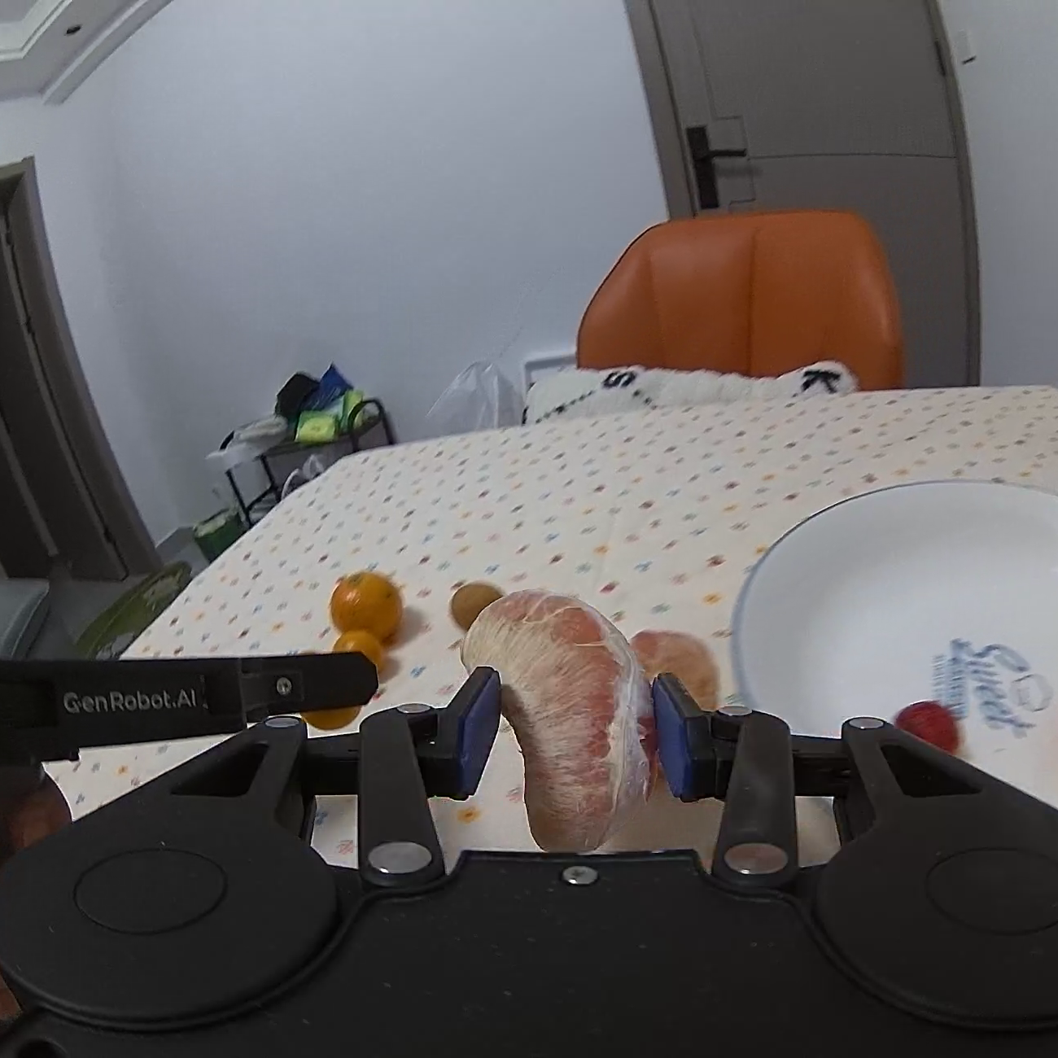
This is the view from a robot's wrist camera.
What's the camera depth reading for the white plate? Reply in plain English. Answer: Seen from the camera, the white plate lies at a depth of 224 millimetres.
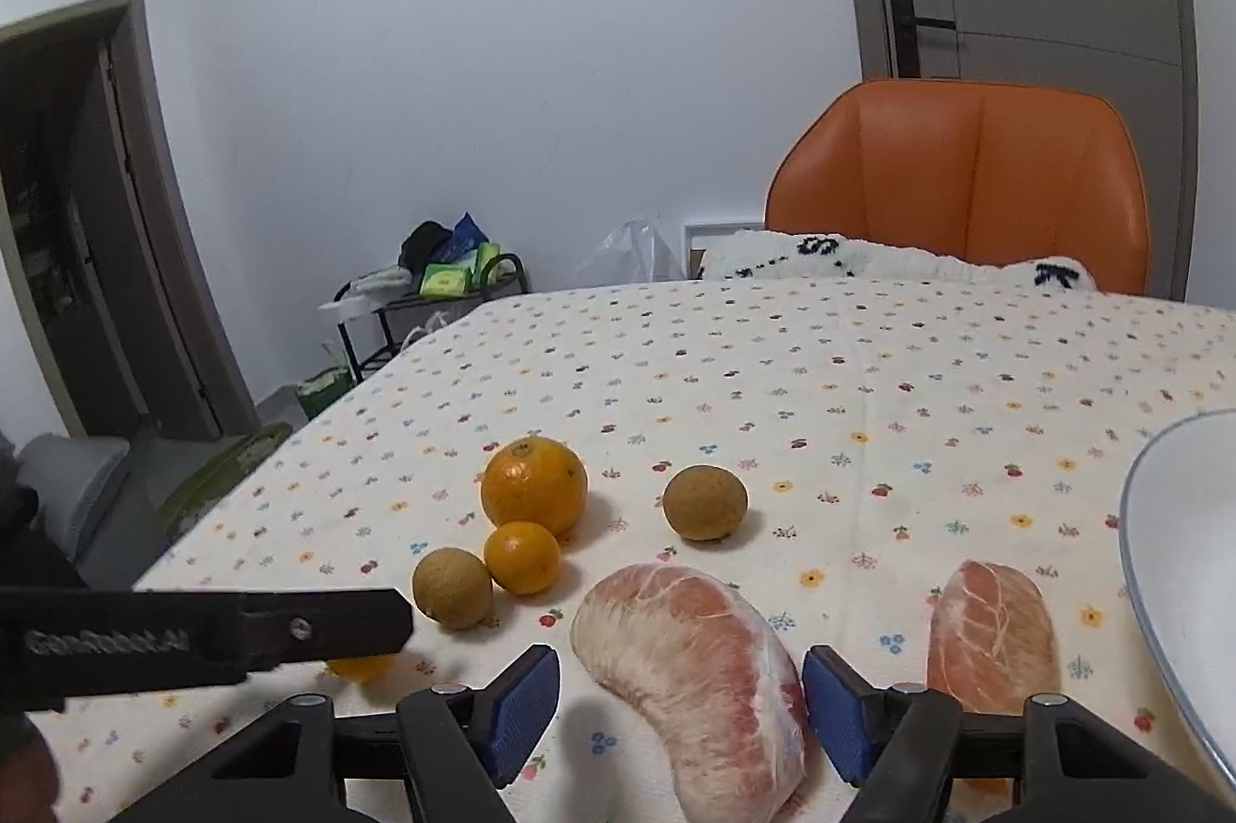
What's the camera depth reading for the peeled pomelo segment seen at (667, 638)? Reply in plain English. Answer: Seen from the camera, the peeled pomelo segment seen at (667, 638) lies at a depth of 165 millimetres.
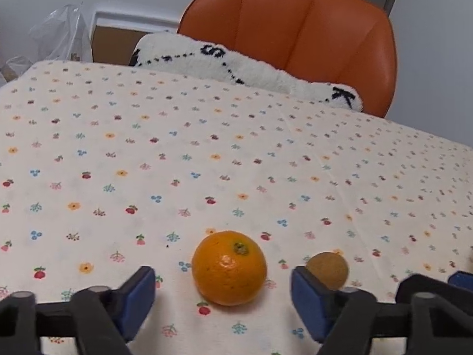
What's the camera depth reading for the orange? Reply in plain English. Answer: Seen from the camera, the orange lies at a depth of 166 millimetres.
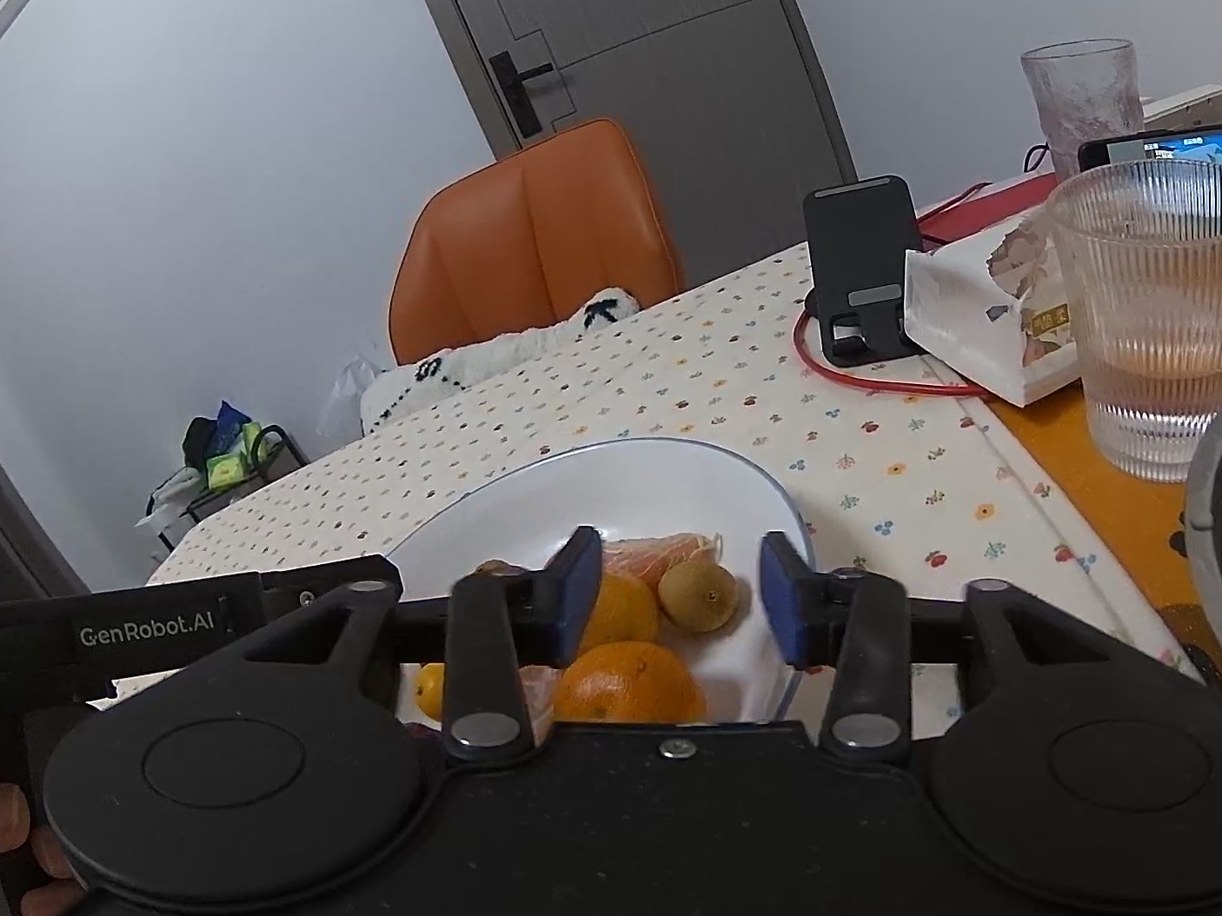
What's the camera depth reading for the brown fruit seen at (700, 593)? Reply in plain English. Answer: Seen from the camera, the brown fruit seen at (700, 593) lies at a depth of 203 millimetres.
